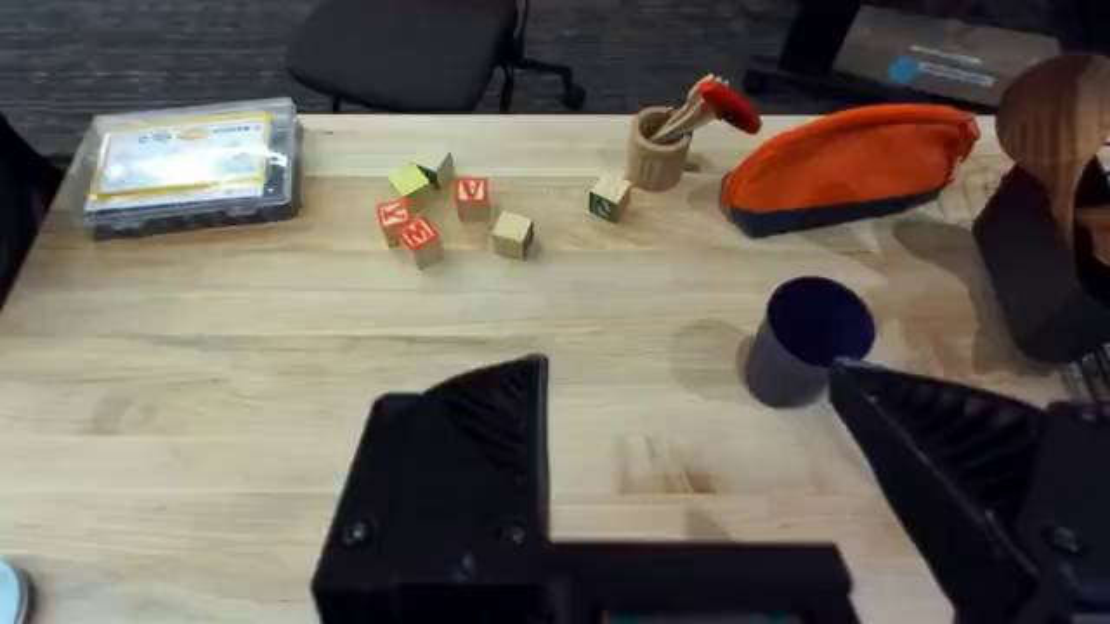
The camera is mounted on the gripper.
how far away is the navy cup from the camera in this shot Close to 51.0 cm.
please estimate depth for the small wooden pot About 59.2 cm from the camera.
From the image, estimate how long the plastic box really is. I make the plastic box about 24.3 cm.
